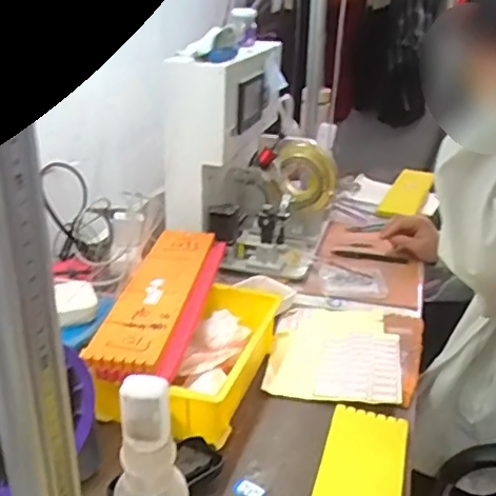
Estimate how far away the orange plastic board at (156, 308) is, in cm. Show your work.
Endpoints: (200, 232), (112, 367)
Real span: about 20.8 cm
Span in pixels = sqrt((200 - 112)^2 + (367 - 232)^2) = 161 px
Focal length: about 600 px
Depth = focal length * real span / span in pixels = 600 * 20.8 / 161 = 77.5 cm
